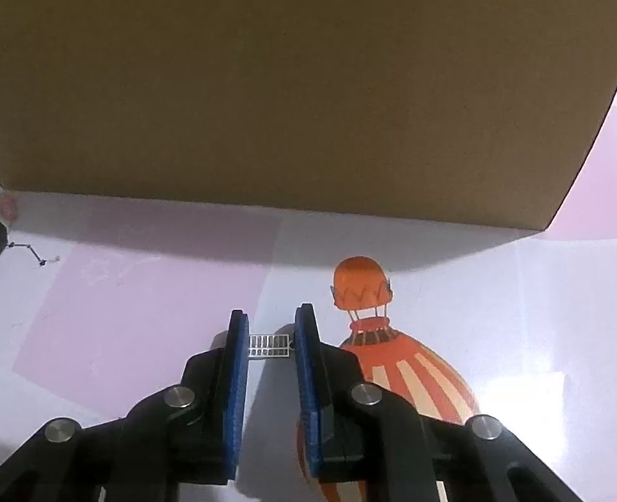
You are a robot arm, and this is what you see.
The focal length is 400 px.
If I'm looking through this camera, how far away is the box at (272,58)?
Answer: 10.1 cm
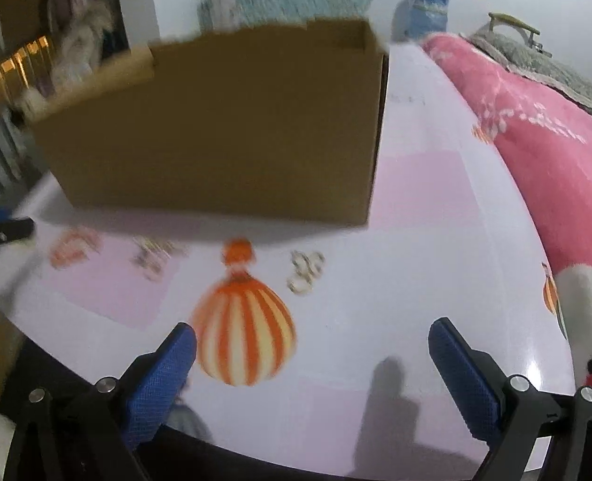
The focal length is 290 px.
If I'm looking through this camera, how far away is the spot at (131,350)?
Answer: 14.2 cm
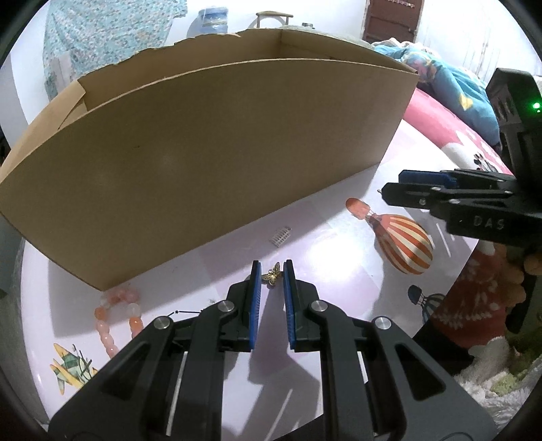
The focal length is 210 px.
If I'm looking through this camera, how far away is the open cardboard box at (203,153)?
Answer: 8.2 cm
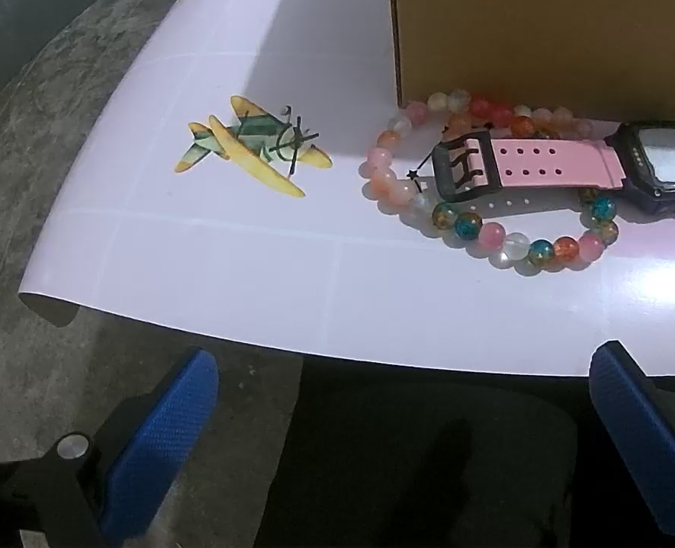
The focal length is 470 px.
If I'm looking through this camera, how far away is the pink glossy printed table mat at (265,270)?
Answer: 17.1 cm
